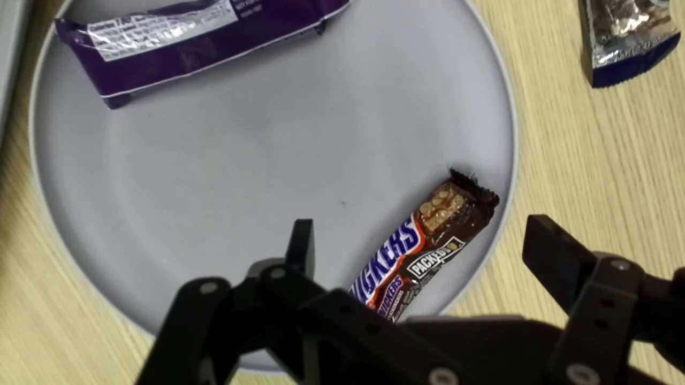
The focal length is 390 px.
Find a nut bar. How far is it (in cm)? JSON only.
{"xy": [455, 213], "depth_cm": 21.0}
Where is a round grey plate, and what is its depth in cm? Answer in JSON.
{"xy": [317, 131], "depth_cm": 22.5}
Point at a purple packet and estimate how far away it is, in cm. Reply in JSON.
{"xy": [146, 48], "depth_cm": 18.6}
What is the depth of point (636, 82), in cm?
22.4
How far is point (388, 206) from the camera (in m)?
0.235
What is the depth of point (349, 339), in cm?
8.2
